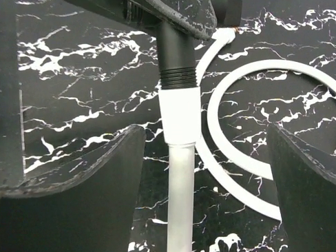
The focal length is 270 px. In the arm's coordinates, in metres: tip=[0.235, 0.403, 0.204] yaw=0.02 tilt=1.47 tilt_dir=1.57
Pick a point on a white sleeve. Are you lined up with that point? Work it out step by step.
White sleeve: at (179, 111)
Where the gripper would land if lowered vertically: (204, 128)
Offset right in the image ≈ -0.015 m
Offset up in the image ≈ 0.003 m
Image right, in the arm's axes = (cos(yaw), sin(yaw)) = (cos(0.02), sin(0.02)) = (1.000, 0.020)
Image up, in the arm's axes = (-sin(yaw), cos(yaw)) = (-0.020, 1.000)
Move = offset right * image right + offset up * image up = -0.015 * (1.000, 0.020) + 0.003 * (-0.020, 1.000) = (-0.015, 0.003) m
New position = tip + move = (0.235, 0.403) + (-0.015, 0.003) = (0.220, 0.406) m
Distance to move = sqrt((-0.015)^2 + 0.003^2) = 0.015 m
Lined up (within 0.02 m)? 0.015 < 0.02, so yes
